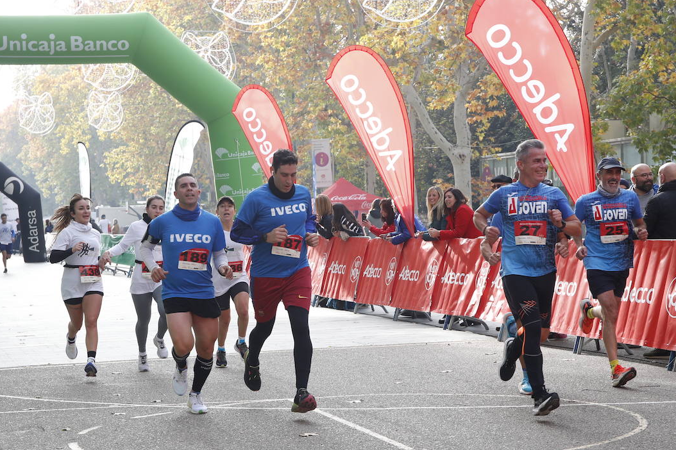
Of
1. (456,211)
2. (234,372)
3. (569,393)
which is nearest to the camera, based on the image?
(569,393)

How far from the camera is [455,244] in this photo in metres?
14.1

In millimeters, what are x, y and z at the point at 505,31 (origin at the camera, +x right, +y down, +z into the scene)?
(1980, -2293, 12225)

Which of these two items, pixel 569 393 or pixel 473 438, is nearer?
pixel 473 438

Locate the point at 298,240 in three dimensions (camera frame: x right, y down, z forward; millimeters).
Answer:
(-304, 116, 7826)

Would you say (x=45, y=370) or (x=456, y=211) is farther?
(x=456, y=211)

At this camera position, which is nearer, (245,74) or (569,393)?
(569,393)

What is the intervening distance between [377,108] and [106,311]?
6.26 meters

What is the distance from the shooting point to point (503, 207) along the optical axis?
7876 mm

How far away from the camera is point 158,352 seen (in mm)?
11607

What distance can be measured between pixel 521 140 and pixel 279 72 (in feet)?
47.0

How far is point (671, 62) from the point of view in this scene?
24.3m

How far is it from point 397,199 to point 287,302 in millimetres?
7995

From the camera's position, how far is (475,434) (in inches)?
270

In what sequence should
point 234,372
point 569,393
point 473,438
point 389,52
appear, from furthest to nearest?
1. point 389,52
2. point 234,372
3. point 569,393
4. point 473,438

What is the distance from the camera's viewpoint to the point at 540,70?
12.0 m

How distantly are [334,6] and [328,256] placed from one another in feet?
60.0

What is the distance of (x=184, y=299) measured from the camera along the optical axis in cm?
789

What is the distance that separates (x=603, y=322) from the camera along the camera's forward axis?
8919mm

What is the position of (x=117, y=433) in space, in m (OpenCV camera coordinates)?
(-1.57, 1.49, 7.19)

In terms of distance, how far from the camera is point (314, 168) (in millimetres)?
26684

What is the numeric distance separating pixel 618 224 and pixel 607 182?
0.37 metres

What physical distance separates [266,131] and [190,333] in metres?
14.3
